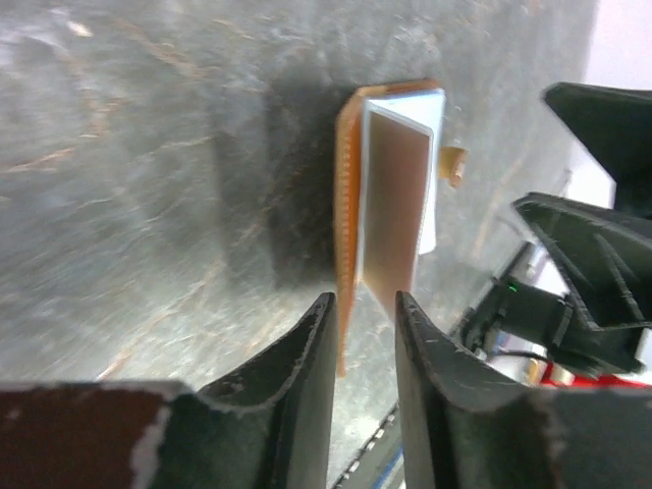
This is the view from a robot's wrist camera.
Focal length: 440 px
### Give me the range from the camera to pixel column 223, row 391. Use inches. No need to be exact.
3 in

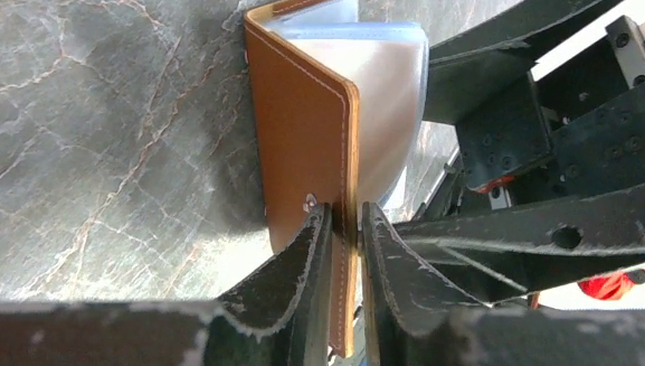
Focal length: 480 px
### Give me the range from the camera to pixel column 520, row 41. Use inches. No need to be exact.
7 in

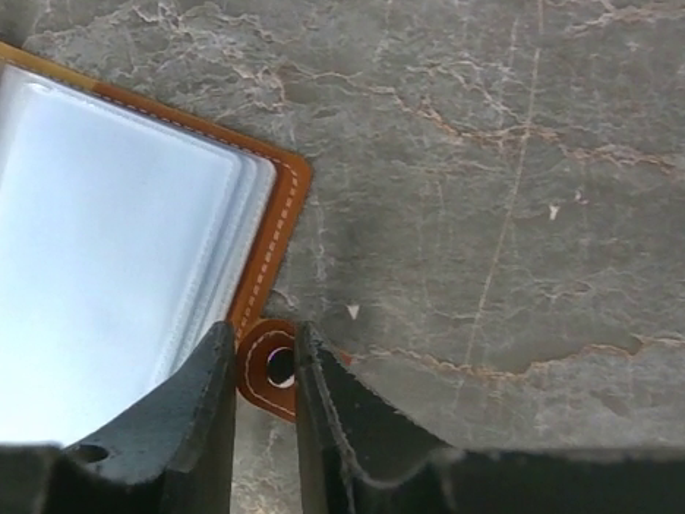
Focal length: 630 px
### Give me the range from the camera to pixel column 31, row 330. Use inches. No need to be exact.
6 in

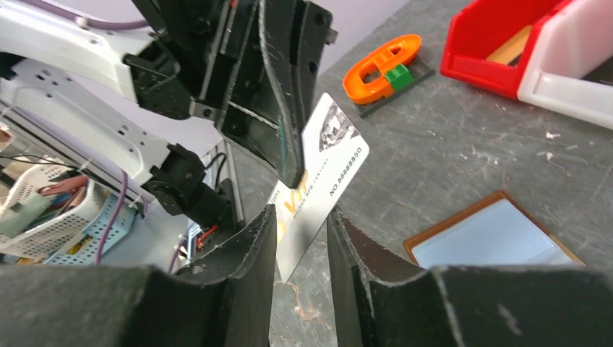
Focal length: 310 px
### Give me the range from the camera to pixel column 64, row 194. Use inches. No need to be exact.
30 in

